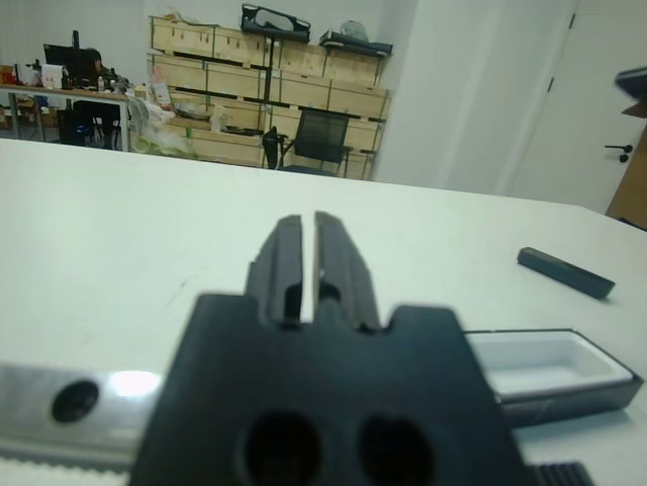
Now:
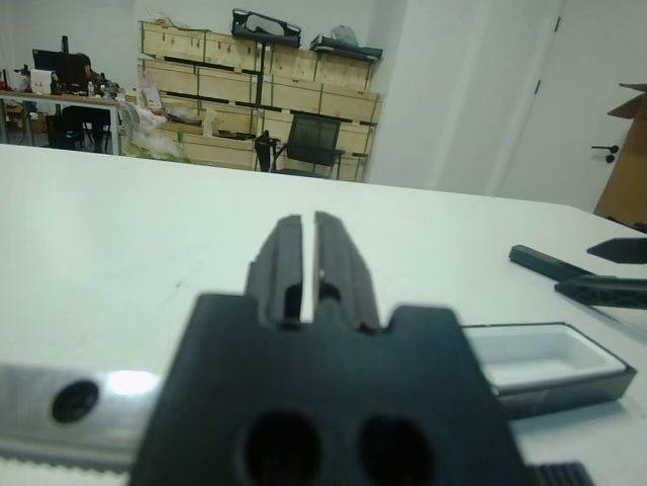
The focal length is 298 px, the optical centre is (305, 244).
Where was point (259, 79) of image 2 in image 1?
[267, 75]
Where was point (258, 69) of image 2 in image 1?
[266, 64]
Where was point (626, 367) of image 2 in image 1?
[633, 376]
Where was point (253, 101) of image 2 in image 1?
[261, 97]
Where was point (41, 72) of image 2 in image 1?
[52, 67]
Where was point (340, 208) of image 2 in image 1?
[344, 206]
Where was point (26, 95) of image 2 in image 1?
[38, 90]
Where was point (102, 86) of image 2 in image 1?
[112, 81]
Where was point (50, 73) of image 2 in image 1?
[60, 68]
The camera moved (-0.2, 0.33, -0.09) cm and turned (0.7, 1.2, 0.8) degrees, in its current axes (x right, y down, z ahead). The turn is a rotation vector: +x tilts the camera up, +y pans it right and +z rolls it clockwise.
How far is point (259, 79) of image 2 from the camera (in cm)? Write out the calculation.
In image 1: (267, 75)
Lens distortion: small
With the camera's turn undone = (267, 75) rotated by (-0.7, -1.2, -0.8) degrees = (259, 80)
Parallax in y = 80 - 79 = 1 px, too small to triangulate
Depth ≈ 249.3 cm
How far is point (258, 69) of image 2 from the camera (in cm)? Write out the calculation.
In image 1: (266, 64)
Lens distortion: small
With the camera's turn undone = (266, 64) rotated by (-0.7, -1.2, -0.8) degrees = (257, 69)
Parallax in x = 257 - 258 = -1 px, too small to triangulate
Depth ≈ 248.5 cm
